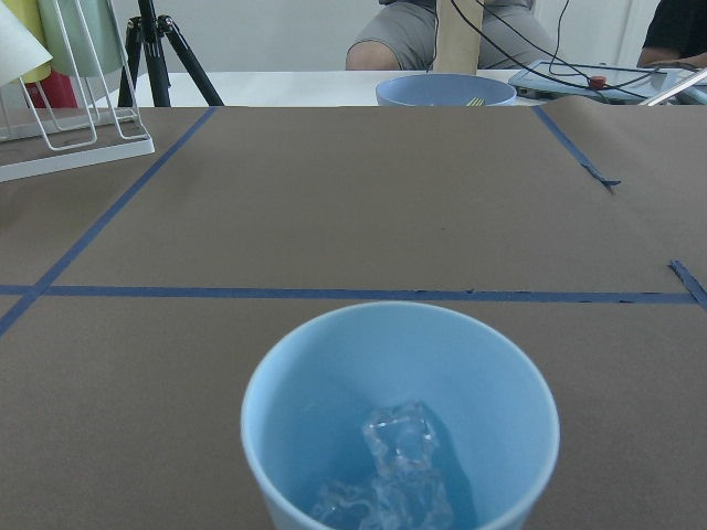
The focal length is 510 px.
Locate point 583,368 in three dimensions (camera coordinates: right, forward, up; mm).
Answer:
(114, 255, -50)

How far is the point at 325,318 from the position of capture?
0.500 feet

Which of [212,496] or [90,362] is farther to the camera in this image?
[90,362]

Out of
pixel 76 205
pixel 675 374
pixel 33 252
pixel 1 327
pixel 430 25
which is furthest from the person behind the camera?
pixel 430 25

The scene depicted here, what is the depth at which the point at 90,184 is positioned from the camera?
454 millimetres

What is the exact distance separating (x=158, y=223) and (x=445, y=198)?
22.7cm

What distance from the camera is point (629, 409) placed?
0.23 metres

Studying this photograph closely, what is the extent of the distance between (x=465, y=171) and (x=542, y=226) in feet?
0.36

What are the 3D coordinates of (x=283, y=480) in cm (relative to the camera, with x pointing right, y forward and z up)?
(-2.0, 14.5, -6.0)

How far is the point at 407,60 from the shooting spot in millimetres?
1327

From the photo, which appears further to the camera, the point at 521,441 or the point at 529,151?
the point at 529,151

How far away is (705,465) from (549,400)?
13.3cm

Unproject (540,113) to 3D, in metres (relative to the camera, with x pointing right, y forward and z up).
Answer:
(0.220, 0.605, 0.182)

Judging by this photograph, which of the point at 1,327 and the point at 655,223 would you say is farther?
the point at 655,223

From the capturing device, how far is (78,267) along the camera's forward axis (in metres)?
0.34

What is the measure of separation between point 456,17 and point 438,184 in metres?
0.82

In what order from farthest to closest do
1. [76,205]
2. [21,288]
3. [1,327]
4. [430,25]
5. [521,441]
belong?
[430,25] → [76,205] → [21,288] → [1,327] → [521,441]

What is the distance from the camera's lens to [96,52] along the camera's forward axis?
494 millimetres

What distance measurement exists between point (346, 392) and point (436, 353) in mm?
31

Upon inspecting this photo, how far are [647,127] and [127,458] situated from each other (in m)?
0.59

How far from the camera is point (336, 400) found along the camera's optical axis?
16.3 cm

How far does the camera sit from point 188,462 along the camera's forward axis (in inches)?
8.41

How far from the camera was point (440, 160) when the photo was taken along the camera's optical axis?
19.20 inches
